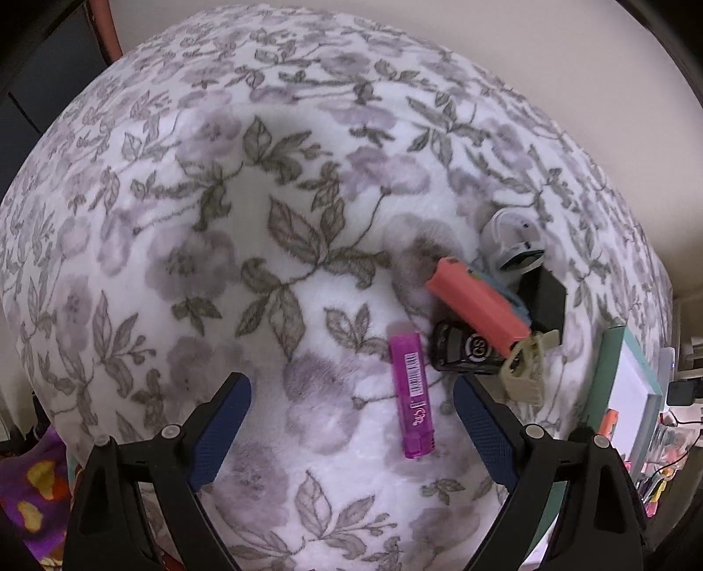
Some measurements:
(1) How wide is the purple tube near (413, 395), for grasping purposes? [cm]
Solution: 1.9 cm.
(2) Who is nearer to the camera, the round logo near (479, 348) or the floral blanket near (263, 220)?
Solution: The round logo.
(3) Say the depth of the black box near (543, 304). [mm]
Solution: 157 mm.
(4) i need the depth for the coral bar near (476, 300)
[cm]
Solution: 13.7 cm.
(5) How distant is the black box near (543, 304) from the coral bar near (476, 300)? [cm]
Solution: 7.1 cm.
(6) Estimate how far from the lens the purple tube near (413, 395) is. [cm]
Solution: 15.2 cm.
